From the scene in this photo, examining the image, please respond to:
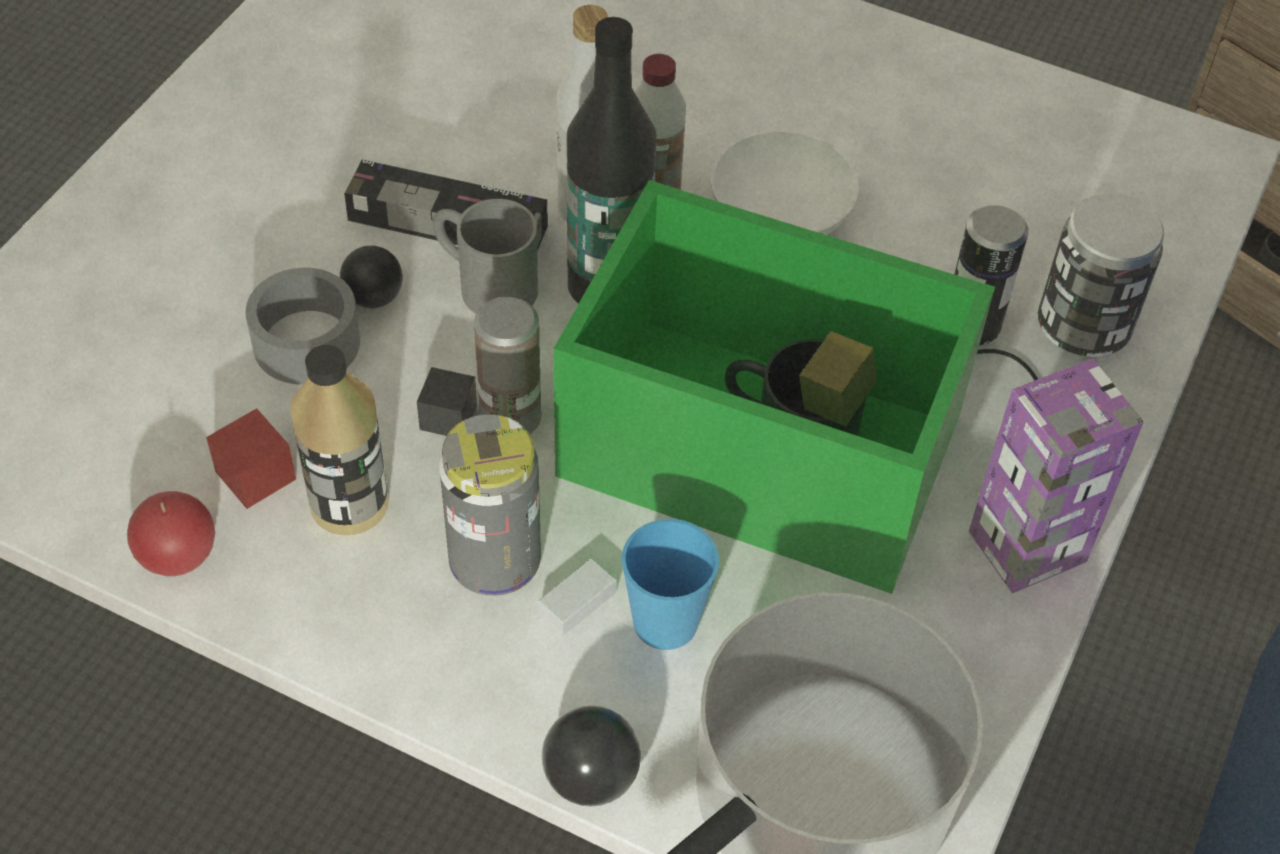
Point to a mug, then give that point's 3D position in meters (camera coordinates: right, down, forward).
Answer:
(493, 236), at (-0.134, -0.174, 1.669)

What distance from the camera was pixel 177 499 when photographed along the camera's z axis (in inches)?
57.31

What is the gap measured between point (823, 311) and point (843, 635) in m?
0.303

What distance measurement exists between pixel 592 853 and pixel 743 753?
911 millimetres

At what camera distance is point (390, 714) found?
141.4cm

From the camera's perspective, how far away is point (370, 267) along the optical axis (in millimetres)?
1621

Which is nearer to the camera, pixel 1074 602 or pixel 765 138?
pixel 1074 602

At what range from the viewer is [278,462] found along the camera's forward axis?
151.3cm

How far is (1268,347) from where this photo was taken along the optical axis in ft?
9.134

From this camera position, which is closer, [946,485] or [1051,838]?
[946,485]

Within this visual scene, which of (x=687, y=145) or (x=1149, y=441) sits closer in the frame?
(x=1149, y=441)

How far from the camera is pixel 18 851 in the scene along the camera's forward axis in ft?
7.332

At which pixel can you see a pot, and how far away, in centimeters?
(833, 733), 141.0 centimeters

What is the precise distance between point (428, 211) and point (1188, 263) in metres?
0.715

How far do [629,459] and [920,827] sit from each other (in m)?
0.403

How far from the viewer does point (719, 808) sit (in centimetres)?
130.5

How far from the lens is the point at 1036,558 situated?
1.464 metres

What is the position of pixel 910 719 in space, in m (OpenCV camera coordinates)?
(0.210, 0.227, 1.419)

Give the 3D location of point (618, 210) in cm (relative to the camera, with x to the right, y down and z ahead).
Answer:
(-1.8, -18.5, 156.1)
